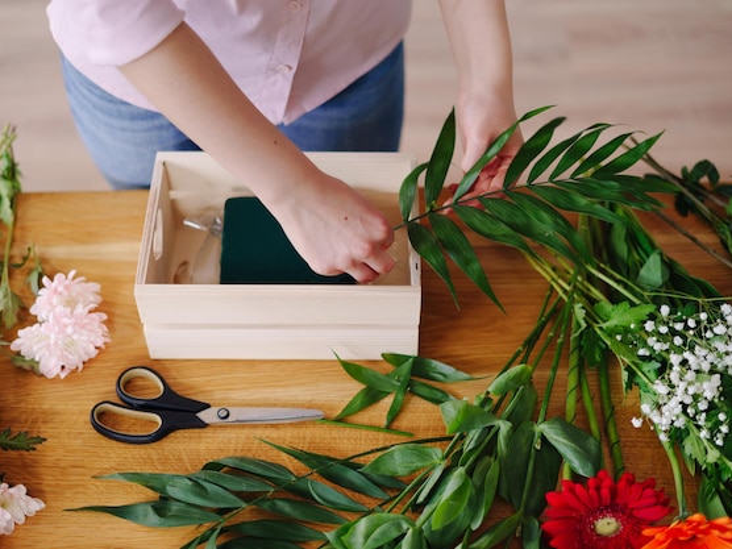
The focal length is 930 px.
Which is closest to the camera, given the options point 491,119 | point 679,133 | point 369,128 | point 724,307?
point 724,307

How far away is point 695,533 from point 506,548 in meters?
0.19

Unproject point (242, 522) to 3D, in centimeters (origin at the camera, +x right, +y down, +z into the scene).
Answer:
(-13, 26, 98)

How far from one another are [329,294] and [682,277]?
0.43m

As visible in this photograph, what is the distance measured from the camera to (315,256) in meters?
1.02

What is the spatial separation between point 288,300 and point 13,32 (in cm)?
199

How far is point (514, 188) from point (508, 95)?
15cm

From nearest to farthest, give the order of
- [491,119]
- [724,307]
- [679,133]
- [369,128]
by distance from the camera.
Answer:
[724,307]
[491,119]
[369,128]
[679,133]

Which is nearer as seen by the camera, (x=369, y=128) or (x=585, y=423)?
(x=585, y=423)

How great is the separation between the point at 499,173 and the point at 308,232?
0.93ft

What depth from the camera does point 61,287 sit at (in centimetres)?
112

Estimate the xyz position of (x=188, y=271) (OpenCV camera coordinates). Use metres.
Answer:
(-0.22, 0.00, 1.17)

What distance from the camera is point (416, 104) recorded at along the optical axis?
255 centimetres

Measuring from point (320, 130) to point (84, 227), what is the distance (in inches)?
14.6

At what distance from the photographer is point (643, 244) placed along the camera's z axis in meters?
1.15

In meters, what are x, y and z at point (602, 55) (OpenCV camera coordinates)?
(0.67, -0.62, 2.63)

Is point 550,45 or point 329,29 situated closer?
point 329,29

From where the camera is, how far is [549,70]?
260cm

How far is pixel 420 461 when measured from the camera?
97cm

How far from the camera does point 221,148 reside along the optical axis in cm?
96

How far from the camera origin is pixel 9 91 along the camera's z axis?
252 cm

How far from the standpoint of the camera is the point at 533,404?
1017mm

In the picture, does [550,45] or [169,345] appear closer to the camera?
[169,345]
